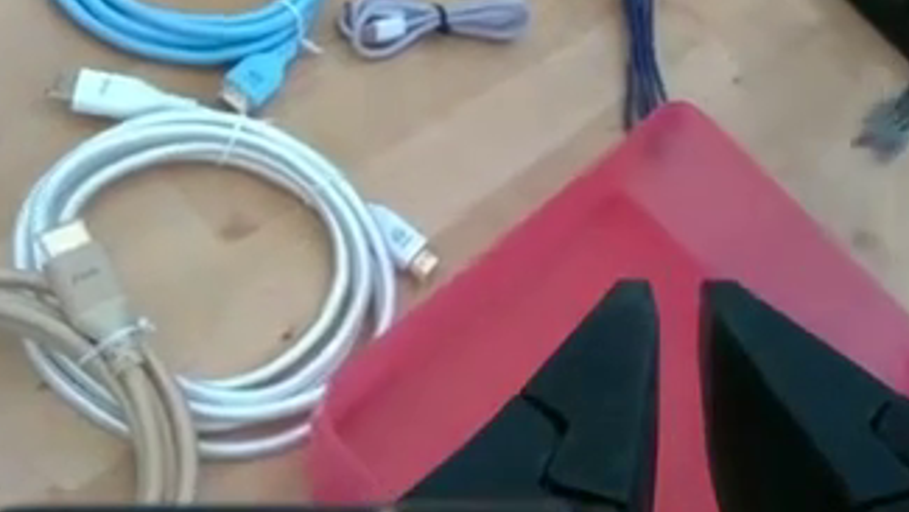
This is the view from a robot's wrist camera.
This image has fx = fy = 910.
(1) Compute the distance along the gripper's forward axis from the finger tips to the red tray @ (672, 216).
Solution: Roughly 35.8 cm ahead of the tips.
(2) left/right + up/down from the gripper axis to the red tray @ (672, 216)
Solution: It's 3.3 cm to the right and 14.7 cm down in the gripper's frame.
